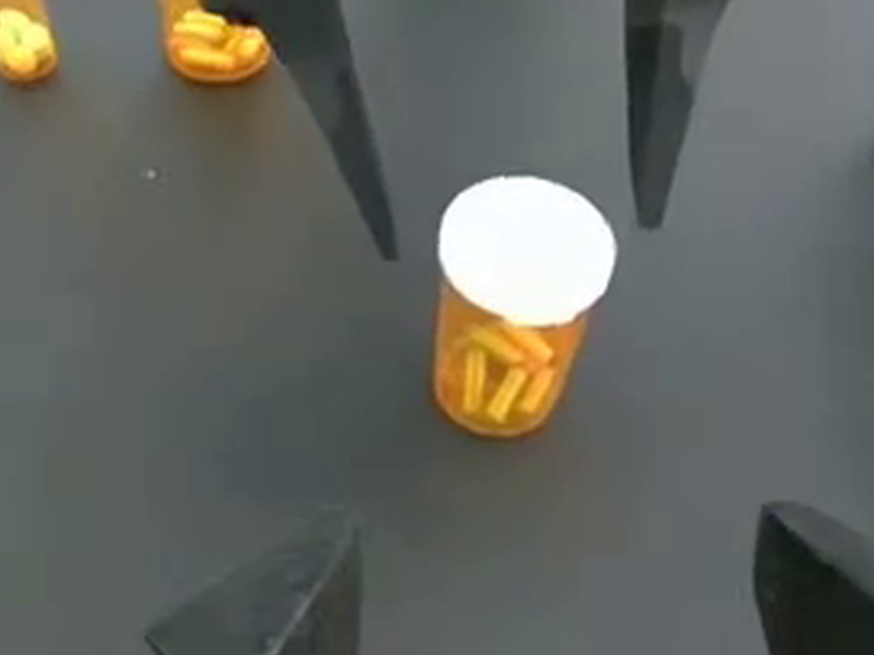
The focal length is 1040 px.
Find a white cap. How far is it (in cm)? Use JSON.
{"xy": [528, 245], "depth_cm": 26.7}
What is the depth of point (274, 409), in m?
0.308
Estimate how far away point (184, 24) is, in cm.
37.6
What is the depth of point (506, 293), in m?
0.261
